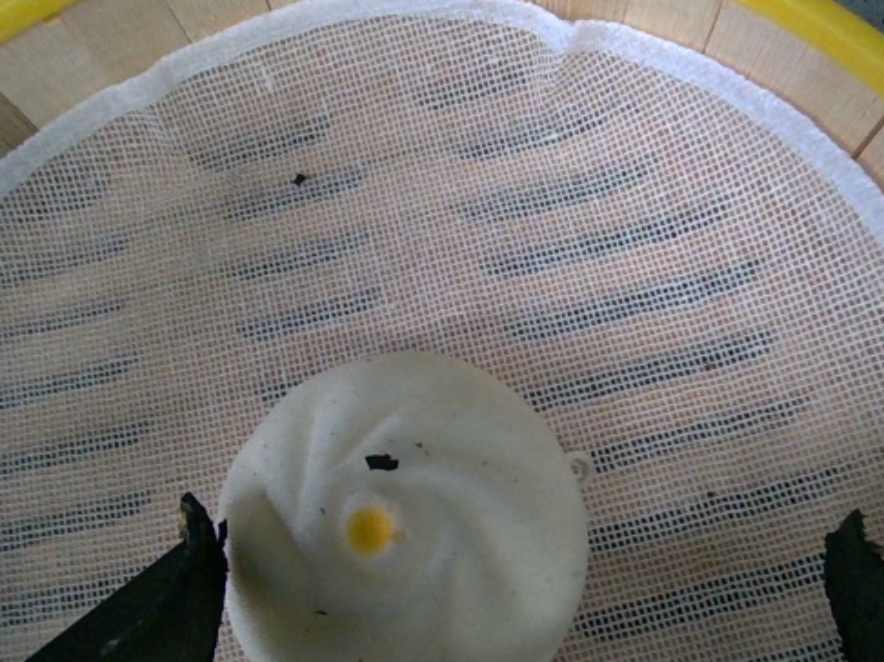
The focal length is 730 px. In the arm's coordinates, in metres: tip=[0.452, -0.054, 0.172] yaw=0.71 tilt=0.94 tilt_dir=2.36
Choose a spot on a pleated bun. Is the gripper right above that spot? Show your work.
Pleated bun: at (397, 535)
Where the gripper would land: (516, 554)
Offset right in the picture ≈ -0.015 m
Offset up in the picture ≈ 0.000 m
Picture right, in the arm's axes = (cos(yaw), sin(yaw)) = (cos(0.71), sin(0.71)) = (0.758, 0.652)
Picture up, in the arm's axes = (-sin(yaw), cos(yaw)) = (-0.652, 0.758)
Move = offset right × picture right + offset up × picture up = -0.015 × (0.758, 0.652) + 0.000 × (-0.652, 0.758) = (-0.011, -0.010) m
Goal = tip + move = (0.452, -0.054) + (-0.011, -0.010) = (0.441, -0.064) m
Length of the move = √((-0.011)² + (-0.010)²) = 0.015 m
Lined up (within 0.02 m)? 0.015 < 0.02, so yes
